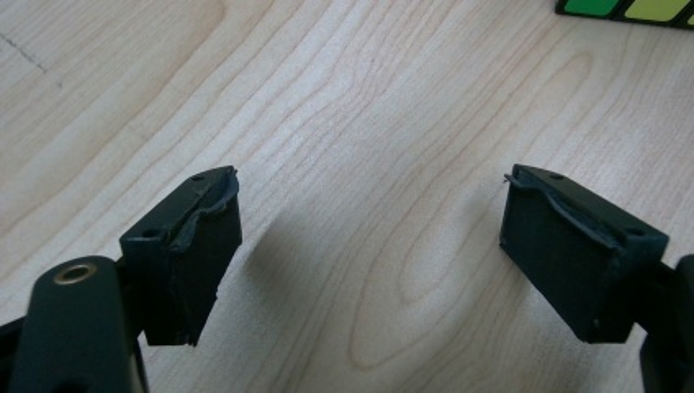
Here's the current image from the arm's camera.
Q1. i need the depth for the spot at pixel <447, 140>
Use inches. Tell me briefly.
A1. The depth is 4.5 inches.

Q2. i need the depth for the spot at pixel <421, 271>
Use inches. Tell me briefly.
A2. The depth is 4.0 inches.

Q3. i need the depth for the spot at pixel <511, 110>
Use inches. Tell me briefly.
A3. The depth is 4.5 inches.

Q4. i need the depth for the spot at pixel <488, 361>
Use inches. Tell me briefly.
A4. The depth is 3.6 inches.

Q5. i need the depth for the spot at pixel <419, 246>
Use inches. Tell me briefly.
A5. The depth is 4.1 inches.

Q6. i need the depth for the spot at pixel <254, 107>
Use inches. Tell me briefly.
A6. The depth is 4.9 inches.

